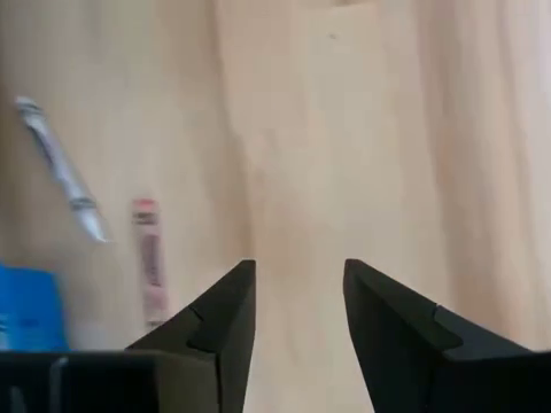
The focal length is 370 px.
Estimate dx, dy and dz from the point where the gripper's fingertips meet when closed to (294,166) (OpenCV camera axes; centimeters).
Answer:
(0.3, -4.2, 10.5)

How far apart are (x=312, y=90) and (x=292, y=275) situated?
108 millimetres

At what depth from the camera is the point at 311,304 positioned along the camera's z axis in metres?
0.214

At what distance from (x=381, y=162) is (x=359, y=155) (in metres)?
0.013

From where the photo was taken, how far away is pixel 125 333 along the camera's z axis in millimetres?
210

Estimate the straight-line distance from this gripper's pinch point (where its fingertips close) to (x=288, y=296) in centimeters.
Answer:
10.9

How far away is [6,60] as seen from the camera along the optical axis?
21.0 cm

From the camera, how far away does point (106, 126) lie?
0.692ft

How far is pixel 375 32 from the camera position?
216mm

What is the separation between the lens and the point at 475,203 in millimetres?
217

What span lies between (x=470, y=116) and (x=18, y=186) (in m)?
0.264

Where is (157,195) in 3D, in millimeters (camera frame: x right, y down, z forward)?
(-67, -6, 211)

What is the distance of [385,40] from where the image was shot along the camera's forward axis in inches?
8.51

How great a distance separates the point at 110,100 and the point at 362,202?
156mm

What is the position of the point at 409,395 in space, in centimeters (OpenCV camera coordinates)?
(2.5, 3.5, 6.9)

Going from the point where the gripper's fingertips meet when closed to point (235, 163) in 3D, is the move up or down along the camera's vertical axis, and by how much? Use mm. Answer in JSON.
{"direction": "up", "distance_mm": 44}

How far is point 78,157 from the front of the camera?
21.0 cm

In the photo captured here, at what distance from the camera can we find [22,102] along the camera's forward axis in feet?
0.687

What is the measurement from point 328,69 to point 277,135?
49 mm

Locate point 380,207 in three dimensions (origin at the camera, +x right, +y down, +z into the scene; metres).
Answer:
(0.060, 0.000, 0.215)

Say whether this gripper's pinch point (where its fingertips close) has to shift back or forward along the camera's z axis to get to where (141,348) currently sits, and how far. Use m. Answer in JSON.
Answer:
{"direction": "back", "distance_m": 0.052}

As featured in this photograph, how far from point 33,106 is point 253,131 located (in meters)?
0.127
